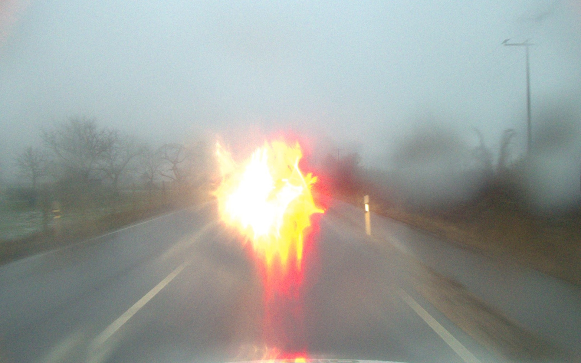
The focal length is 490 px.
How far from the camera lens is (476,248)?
12786mm

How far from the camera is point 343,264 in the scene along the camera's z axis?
896cm

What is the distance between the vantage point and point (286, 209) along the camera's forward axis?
20.4 metres

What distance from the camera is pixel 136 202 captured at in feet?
102

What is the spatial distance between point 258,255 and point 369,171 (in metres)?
35.3

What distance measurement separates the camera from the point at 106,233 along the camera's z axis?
15.7 metres

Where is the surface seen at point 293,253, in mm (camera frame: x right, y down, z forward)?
(-81, 2966, 20257)

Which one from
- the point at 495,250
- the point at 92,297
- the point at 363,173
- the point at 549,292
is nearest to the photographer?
the point at 92,297

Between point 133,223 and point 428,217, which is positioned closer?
point 133,223

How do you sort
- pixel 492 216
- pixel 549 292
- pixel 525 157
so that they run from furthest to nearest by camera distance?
pixel 525 157 > pixel 492 216 > pixel 549 292

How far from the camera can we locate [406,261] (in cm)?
967

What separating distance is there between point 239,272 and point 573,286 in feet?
18.4

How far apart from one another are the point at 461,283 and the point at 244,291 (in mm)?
3573

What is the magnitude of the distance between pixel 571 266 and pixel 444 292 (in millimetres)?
4555

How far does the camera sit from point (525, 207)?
1497 cm

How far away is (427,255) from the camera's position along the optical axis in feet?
34.7

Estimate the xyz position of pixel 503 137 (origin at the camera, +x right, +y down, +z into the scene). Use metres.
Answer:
(7.01, -1.32, 16.49)

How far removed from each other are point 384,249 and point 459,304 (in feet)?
16.2

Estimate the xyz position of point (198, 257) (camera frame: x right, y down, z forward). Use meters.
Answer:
(-1.88, 1.47, 9.54)

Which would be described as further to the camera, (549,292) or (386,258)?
(386,258)

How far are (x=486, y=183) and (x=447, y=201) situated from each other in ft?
7.67

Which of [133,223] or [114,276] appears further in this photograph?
[133,223]

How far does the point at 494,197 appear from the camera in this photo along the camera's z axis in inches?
613
